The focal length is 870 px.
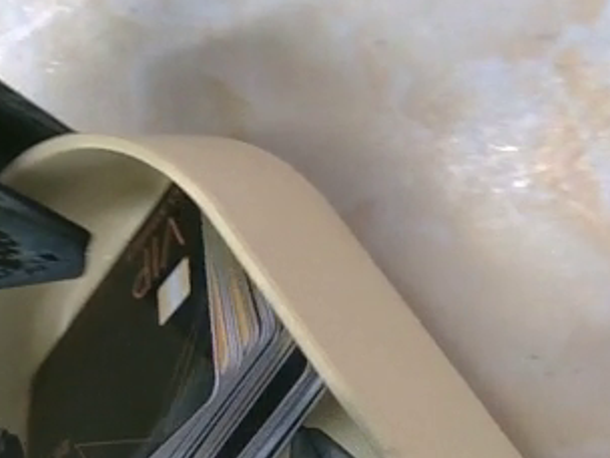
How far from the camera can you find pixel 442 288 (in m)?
0.167

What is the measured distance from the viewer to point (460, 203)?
16.4cm

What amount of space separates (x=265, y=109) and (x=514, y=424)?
0.257ft

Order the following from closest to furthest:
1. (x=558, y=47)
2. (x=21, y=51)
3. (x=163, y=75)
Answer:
(x=558, y=47), (x=163, y=75), (x=21, y=51)

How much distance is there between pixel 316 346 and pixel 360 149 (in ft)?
0.180

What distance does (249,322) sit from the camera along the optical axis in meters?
0.161

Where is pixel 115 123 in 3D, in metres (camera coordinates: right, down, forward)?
(-0.045, -0.024, 0.202)

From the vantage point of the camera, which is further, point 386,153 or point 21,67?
point 21,67

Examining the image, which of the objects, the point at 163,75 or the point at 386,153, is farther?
the point at 163,75

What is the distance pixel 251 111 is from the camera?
0.184 meters

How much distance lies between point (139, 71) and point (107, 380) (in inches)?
2.77

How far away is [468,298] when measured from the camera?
0.165 meters

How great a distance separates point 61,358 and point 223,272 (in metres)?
0.050

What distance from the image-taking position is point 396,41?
0.168m

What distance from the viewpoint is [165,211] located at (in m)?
0.175

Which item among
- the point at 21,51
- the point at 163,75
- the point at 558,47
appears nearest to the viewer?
the point at 558,47

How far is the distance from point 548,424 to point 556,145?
4.9 cm

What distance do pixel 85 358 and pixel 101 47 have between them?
0.238ft

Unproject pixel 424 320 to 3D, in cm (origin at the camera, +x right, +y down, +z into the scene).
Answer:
(2.2, 1.8, 17.0)

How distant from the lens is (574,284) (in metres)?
0.156

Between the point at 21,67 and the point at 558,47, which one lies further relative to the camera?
the point at 21,67

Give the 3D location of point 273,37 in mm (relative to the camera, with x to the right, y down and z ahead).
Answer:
(-7, -38, 180)

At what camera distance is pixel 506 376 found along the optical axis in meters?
0.163
